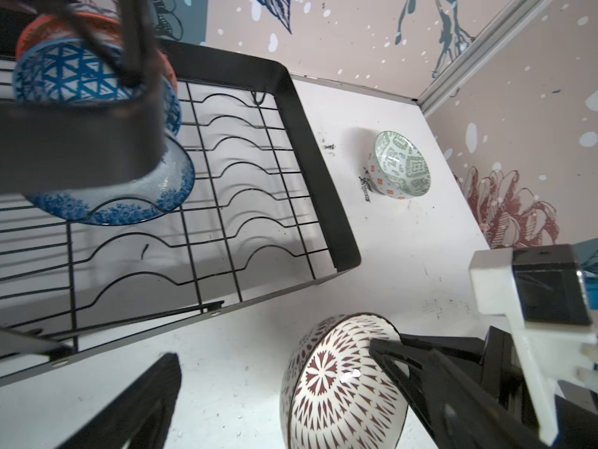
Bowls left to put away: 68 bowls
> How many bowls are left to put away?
There are 68 bowls left to put away.
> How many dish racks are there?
Just one.
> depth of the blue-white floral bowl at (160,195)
about 255 mm
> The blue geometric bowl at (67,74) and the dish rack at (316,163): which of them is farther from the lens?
the dish rack
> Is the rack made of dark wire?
Yes, it is.
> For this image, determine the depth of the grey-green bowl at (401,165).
about 463 mm
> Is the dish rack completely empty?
No, it isn't.
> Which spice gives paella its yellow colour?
Saffron.
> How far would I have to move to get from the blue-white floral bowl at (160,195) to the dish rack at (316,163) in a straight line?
about 180 mm
